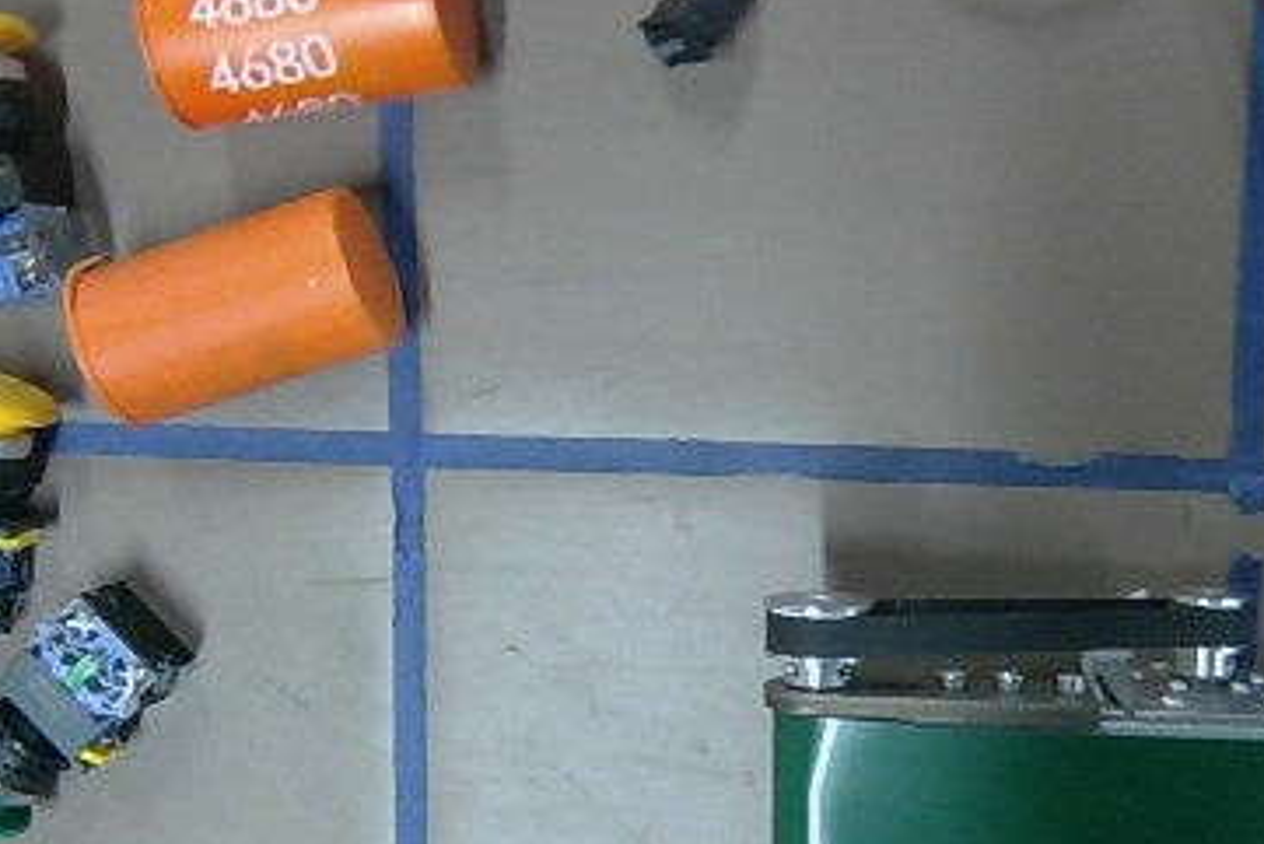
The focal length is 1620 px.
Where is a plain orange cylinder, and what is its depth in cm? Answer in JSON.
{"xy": [285, 292], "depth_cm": 43.5}
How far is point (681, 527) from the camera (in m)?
0.472
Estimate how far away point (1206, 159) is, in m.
0.439
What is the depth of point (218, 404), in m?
0.485
